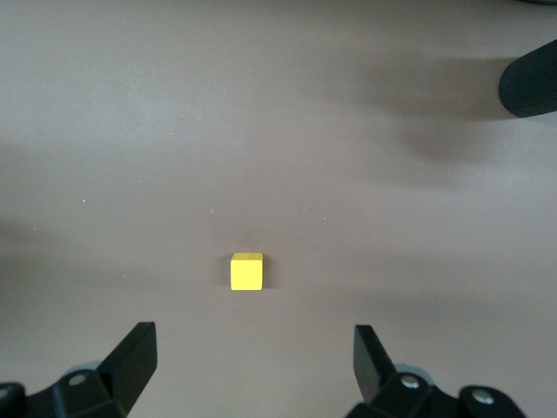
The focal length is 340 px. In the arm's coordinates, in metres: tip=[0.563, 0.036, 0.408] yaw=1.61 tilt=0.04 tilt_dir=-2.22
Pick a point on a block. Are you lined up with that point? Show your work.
Block: pixel (246, 272)
Spot straight below the gripper: (278, 223)
Offset right in the image: about -0.050 m
Offset up in the image: about -0.070 m
Image right, in the arm's axes = (cos(yaw), sin(yaw)) = (cos(1.61), sin(1.61)) = (-0.039, 0.999)
Image up, in the arm's axes = (-sin(yaw), cos(yaw)) = (-0.999, -0.039)
Move = offset right * image right + offset up * image up = -0.050 * (-0.039, 0.999) + (-0.070) * (-0.999, -0.039) = (0.072, -0.047) m
New position = tip + move = (0.563, 0.036) + (0.072, -0.047) = (0.635, -0.011) m
Length of the move = sqrt(0.072^2 + (-0.047)^2) = 0.086 m
Lined up (within 0.02 m)? 0.086 >= 0.02, so no
